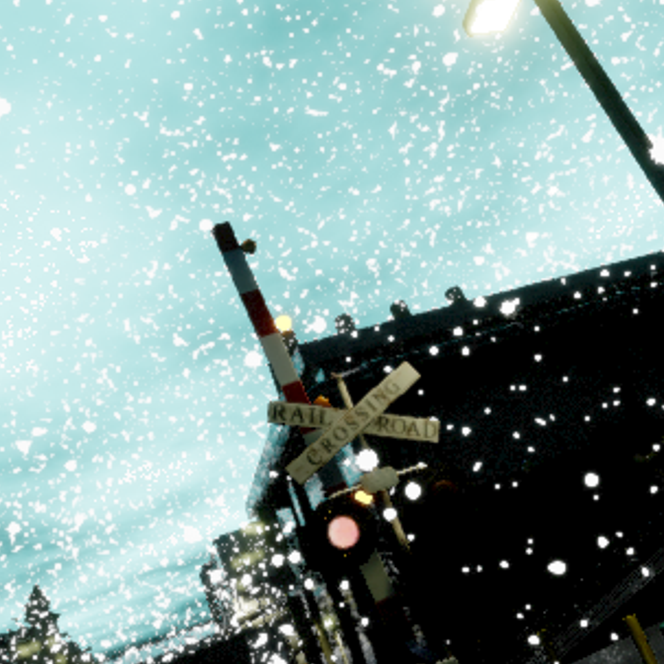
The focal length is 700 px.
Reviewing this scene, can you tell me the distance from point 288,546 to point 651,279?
2251cm

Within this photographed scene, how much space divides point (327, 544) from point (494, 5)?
7957mm

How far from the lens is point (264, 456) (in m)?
31.3

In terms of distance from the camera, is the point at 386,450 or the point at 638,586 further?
the point at 386,450

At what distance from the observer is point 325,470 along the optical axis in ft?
25.1

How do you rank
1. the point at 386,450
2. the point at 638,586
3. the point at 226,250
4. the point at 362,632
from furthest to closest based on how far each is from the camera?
1. the point at 362,632
2. the point at 386,450
3. the point at 638,586
4. the point at 226,250

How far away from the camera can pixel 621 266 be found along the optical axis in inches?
1004

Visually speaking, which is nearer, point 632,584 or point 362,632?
point 632,584

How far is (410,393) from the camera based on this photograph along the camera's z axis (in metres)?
22.7

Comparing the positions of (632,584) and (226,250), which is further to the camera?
(632,584)

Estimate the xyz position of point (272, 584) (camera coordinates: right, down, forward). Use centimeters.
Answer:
(-596, 2561, 7052)

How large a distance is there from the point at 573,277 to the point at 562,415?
5024 millimetres

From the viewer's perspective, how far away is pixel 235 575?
70.1 meters

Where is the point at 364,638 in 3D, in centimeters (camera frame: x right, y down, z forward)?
(129, 1197, 2703)

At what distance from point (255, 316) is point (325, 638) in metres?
29.1

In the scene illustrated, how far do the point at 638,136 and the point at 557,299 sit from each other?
16.7 m

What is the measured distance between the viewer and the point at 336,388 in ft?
26.5

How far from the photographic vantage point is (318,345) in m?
21.8

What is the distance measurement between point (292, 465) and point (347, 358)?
13.3 meters

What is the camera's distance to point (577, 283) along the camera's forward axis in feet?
81.2

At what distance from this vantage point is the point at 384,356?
23.2 m

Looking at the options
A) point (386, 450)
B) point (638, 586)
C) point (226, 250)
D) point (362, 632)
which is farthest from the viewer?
point (362, 632)

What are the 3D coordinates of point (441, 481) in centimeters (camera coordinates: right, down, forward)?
(120, 164, 760)
